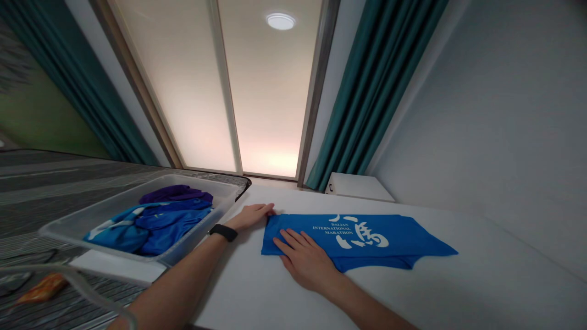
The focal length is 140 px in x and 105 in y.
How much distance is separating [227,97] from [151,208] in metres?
1.397

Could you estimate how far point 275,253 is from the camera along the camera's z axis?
340mm

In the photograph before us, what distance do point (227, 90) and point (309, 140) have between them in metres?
0.956

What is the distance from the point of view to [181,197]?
50.0 cm

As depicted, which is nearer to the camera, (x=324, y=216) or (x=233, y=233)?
(x=233, y=233)

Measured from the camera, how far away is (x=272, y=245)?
35.0 cm

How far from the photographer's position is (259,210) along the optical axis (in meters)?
0.400

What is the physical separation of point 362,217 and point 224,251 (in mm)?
416

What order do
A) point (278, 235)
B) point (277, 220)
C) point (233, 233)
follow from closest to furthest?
1. point (233, 233)
2. point (278, 235)
3. point (277, 220)

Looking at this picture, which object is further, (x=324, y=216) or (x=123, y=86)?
(x=123, y=86)

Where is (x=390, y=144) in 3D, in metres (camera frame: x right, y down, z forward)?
(0.893, -0.273, 1.319)

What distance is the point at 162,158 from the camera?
201.6cm

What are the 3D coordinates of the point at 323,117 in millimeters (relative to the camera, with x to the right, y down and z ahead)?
(250, -547, 1195)

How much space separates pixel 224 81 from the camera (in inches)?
49.64

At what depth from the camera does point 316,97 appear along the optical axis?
1.172 meters

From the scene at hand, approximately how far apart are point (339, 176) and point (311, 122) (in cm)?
70.1

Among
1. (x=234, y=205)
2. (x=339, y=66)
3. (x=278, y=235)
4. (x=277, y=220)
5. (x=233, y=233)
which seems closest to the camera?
(x=233, y=233)

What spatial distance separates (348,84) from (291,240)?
48.51 inches

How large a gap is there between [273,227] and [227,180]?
70.2cm

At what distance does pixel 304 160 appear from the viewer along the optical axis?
1566 mm

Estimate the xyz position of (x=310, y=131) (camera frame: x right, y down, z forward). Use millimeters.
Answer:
(162, -445, 1343)

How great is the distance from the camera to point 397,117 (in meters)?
1.196

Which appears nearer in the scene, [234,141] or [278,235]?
[278,235]
